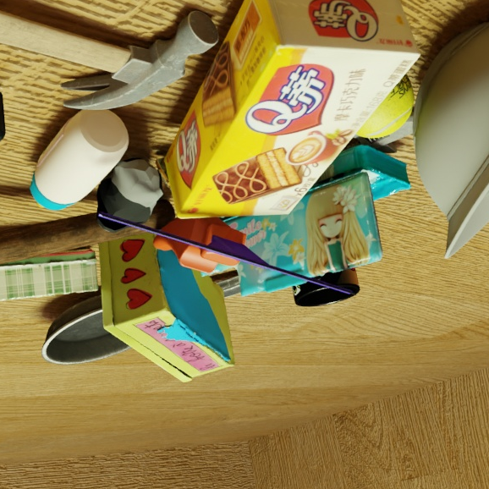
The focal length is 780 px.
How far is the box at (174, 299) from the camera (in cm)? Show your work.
Endpoints: (99, 259), (232, 355)
Physical size ≈ 19.9 cm
Apparent size = √((232 - 99)² + (355 - 259)²) = 164 px
Distance from the camera = focal length × physical size / apparent size = 780 × 19.9 / 164 = 94.6 cm
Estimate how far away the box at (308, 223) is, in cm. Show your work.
Endpoints: (224, 221), (406, 168)
Physical size ≈ 19.9 cm
Apparent size = √((406 - 224)² + (221 - 168)²) = 190 px
Distance from the camera = focal length × physical size / apparent size = 780 × 19.9 / 190 = 81.7 cm
